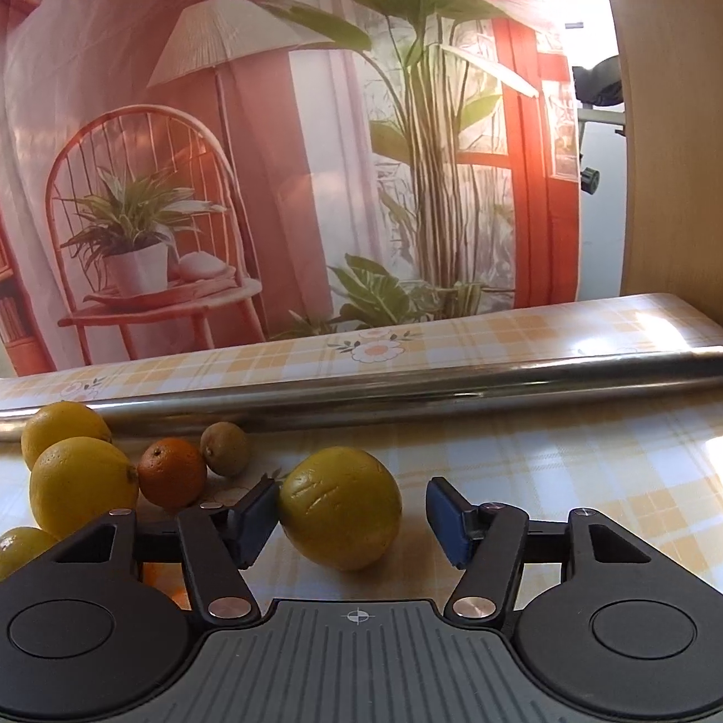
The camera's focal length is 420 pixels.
Query: Find the plaid table. Give the pixel, then the depth in inches.
Result: (623, 473), 6.6 inches
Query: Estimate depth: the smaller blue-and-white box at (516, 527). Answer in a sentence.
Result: I can't find the smaller blue-and-white box in this picture.
Query: Tell me how wide the lemon at (342, 509) is. Tell me briefly.
Result: It measures about 1.5 inches.
